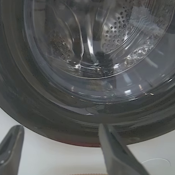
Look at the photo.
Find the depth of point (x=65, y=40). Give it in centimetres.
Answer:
39.3 centimetres
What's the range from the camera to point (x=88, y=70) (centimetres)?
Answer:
42.5 centimetres
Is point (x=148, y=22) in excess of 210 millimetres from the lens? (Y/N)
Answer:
Y
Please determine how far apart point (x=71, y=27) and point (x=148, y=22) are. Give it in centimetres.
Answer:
14.7 centimetres
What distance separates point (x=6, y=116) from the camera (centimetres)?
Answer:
41.9 centimetres
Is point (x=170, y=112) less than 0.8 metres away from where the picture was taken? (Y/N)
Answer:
Y
